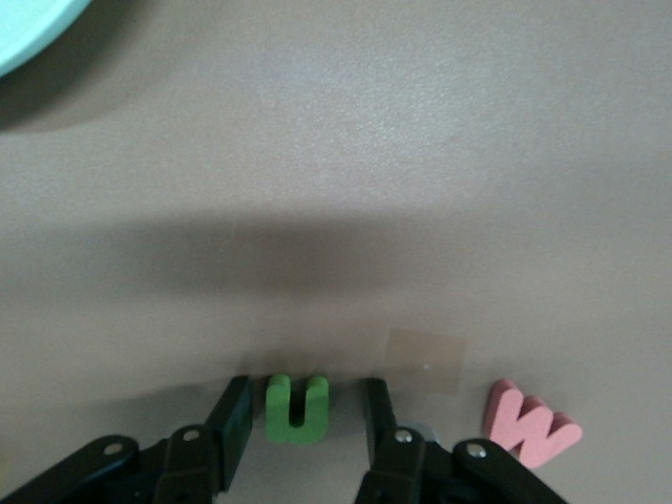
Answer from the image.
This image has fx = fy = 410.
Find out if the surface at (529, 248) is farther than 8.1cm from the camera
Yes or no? yes
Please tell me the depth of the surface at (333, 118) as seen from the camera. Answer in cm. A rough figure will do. 14cm
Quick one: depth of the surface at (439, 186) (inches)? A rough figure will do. 6in
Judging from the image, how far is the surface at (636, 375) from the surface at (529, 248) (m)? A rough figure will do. 0.07m
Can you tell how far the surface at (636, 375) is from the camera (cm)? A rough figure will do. 16cm
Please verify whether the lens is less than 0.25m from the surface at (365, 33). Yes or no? yes
